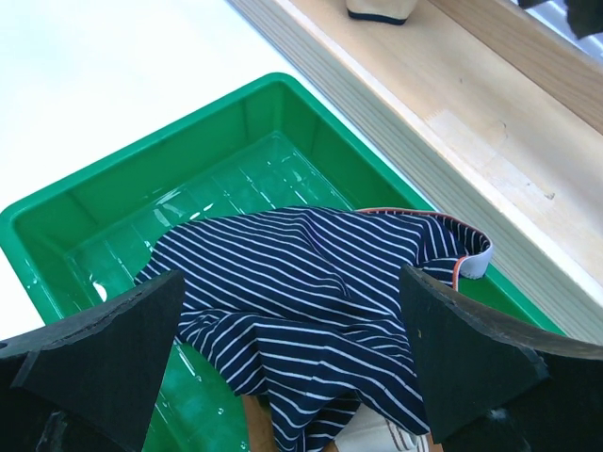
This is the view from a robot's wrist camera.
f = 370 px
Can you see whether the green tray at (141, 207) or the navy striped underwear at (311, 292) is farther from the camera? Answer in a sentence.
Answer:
Comparing the navy striped underwear at (311, 292) and the green tray at (141, 207), the more distant object is the green tray.
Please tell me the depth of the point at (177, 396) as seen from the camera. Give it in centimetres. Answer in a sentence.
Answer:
The point at (177, 396) sits 25 cm from the camera.
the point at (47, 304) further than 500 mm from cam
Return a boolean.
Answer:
False
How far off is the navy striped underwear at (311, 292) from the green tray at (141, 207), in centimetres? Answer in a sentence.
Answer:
The distance from the green tray at (141, 207) to the navy striped underwear at (311, 292) is 18 cm.
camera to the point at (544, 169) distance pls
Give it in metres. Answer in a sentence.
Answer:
In camera coordinates, the point at (544, 169) has a depth of 0.37 m.
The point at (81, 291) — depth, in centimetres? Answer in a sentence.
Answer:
From where the picture was taken, the point at (81, 291) is about 28 cm away.
